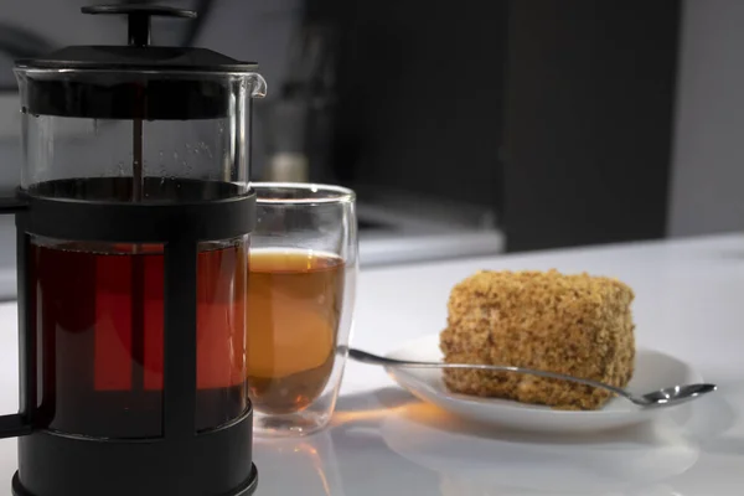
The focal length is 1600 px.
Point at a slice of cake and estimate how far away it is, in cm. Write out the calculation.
Position in the image: (540, 335)
Endpoints: (440, 335), (634, 340)
Span in pixels = sqrt((634 - 440)**2 + (340 - 335)**2) = 194 px
True span ~ 9.5 cm
Depth = focal length * true span / span in pixels = 1600 * 9.5 / 194 = 78.4 cm
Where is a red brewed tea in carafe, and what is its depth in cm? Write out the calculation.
Position in the image: (129, 336)
Endpoints: (37, 334), (243, 336)
Span in pixels = sqrt((243 - 37)**2 + (336 - 334)**2) = 206 px
True span ~ 8.2 cm
Depth = focal length * true span / span in pixels = 1600 * 8.2 / 206 = 63.7 cm
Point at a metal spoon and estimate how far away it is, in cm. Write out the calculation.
Position in the image: (636, 398)
Endpoints: (349, 354), (716, 388)
Span in pixels = sqrt((716 - 349)**2 + (388 - 354)**2) = 369 px
True span ~ 17.9 cm
Depth = focal length * true span / span in pixels = 1600 * 17.9 / 369 = 77.6 cm
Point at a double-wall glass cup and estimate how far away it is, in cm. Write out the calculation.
Position in the image: (299, 304)
Endpoints: (289, 433), (309, 185)
Span in pixels = sqrt((309 - 289)**2 + (433 - 185)**2) = 249 px
True span ~ 11.8 cm
Depth = focal length * true span / span in pixels = 1600 * 11.8 / 249 = 75.8 cm
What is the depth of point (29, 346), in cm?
64.8
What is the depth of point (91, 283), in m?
0.630
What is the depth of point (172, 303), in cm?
62.1
